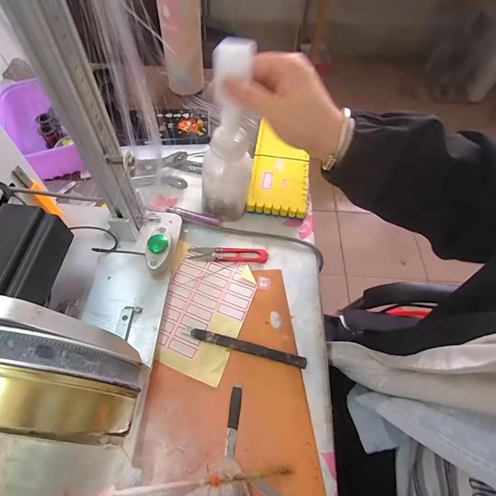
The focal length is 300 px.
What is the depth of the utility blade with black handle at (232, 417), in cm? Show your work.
Edges: (238, 384), (229, 458)
Actual size: about 7.5 cm
Apparent size = sqrt((238 - 229)^2 + (458 - 384)^2) = 75 px
Depth = focal length * actual size / apparent size = 300 * 7.5 / 75 = 30.0 cm
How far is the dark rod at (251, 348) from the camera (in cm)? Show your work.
Edges: (184, 330), (306, 364)
Actual size: about 13.9 cm
Apparent size = sqrt((306 - 184)^2 + (364 - 330)^2) = 127 px
Depth = focal length * actual size / apparent size = 300 * 13.9 / 127 = 32.8 cm
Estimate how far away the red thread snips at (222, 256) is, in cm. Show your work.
Edges: (188, 253), (268, 256)
Actual size: about 10.5 cm
Apparent size = sqrt((268 - 188)^2 + (256 - 253)^2) = 80 px
Depth = focal length * actual size / apparent size = 300 * 10.5 / 80 = 39.4 cm
